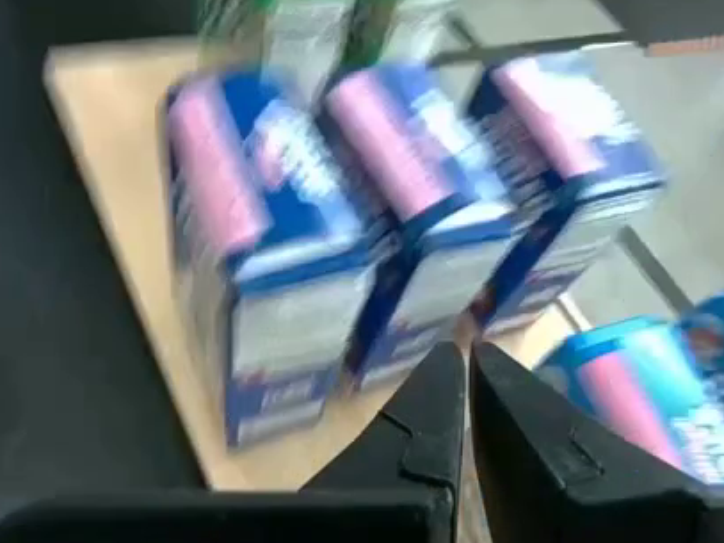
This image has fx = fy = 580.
[INFO] which nearer the spot at pixel <321, 465> or the spot at pixel <68, 209>: The spot at pixel <321, 465>.
[INFO] the spot at pixel <518, 374> distance from viewpoint: 0.086 m.
[INFO] the spot at pixel <493, 9> depth: 2.098 m.
[INFO] the spot at pixel <176, 120> camera depth: 0.165 m.
[INFO] distance from camera to the spot at pixel <153, 396>: 0.290 m.
[INFO] measured depth of the spot at pixel <345, 8>: 0.257 m.
[INFO] the spot at pixel <176, 120> to the spot at pixel <68, 209> straight line: 0.207 m.
[INFO] distance the spot at pixel <321, 465> to the spot at pixel <153, 396>: 0.099 m.
